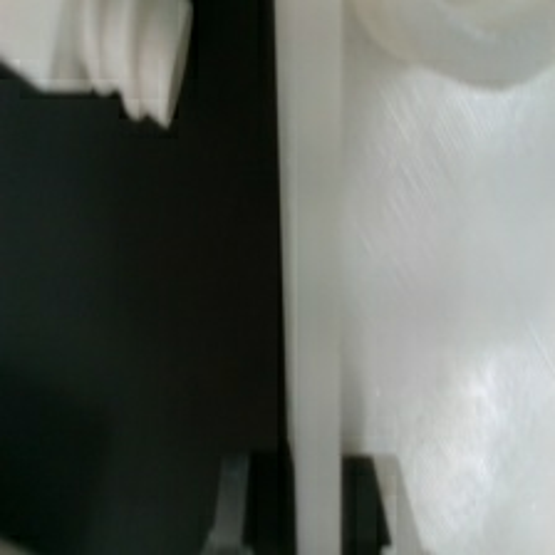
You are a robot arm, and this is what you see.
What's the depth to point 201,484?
about 14.3 cm
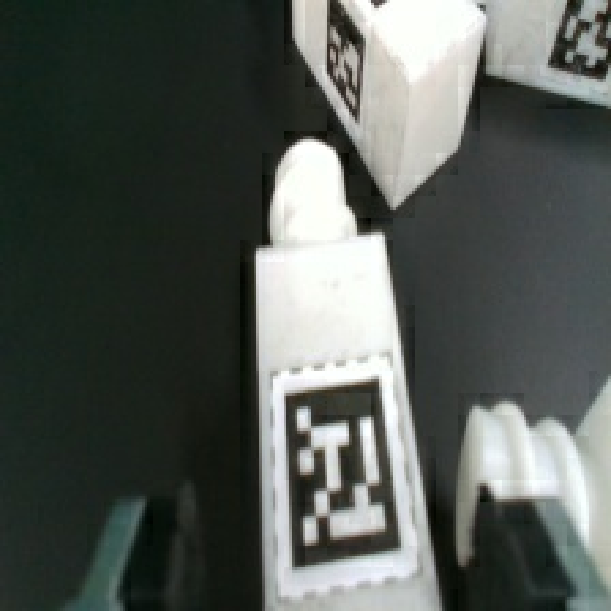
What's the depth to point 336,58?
about 14.6 cm
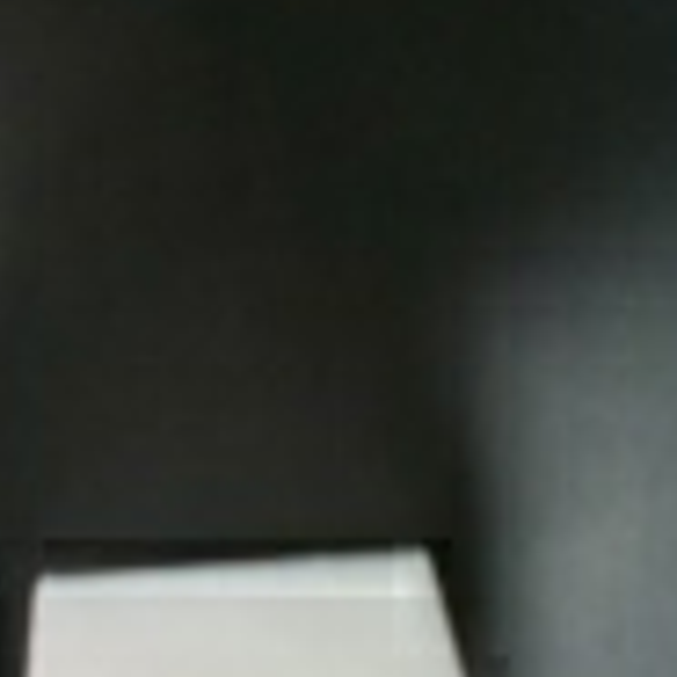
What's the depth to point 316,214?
about 8.4 cm
